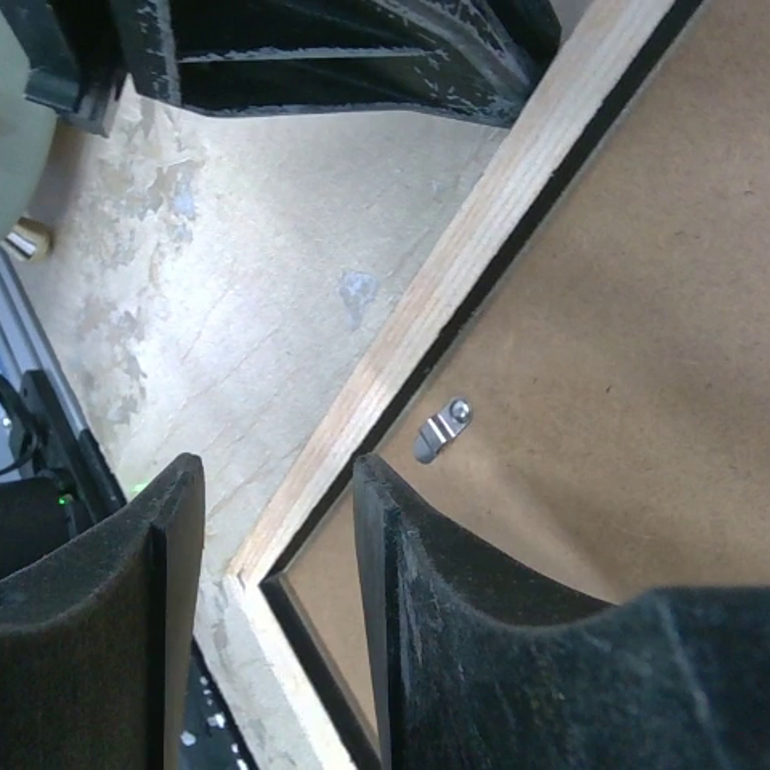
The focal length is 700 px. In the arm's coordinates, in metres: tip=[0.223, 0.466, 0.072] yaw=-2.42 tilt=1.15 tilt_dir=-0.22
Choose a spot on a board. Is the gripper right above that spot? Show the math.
Board: pixel (716, 321)
Where the gripper would land: (431, 447)
Error right in the picture ≈ 0.065 m
Error up in the picture ≈ 0.030 m
Picture right, in the arm's axes = (cos(yaw), sin(yaw)) = (cos(-2.42), sin(-2.42)) = (-0.751, -0.661)
Picture up, in the arm's axes = (-sin(yaw), cos(yaw)) = (0.661, -0.751)
Move = error right × picture right + error up × picture up = 0.065 × (-0.751, -0.661) + 0.030 × (0.661, -0.751) = (-0.029, -0.065) m
New position = tip + move = (0.223, 0.466) + (-0.029, -0.065) = (0.194, 0.401) m
Distance to move = √((-0.029)² + (-0.065)²) = 0.071 m
Lined up (within 0.02 m)? 0.071 ≥ 0.02, so no
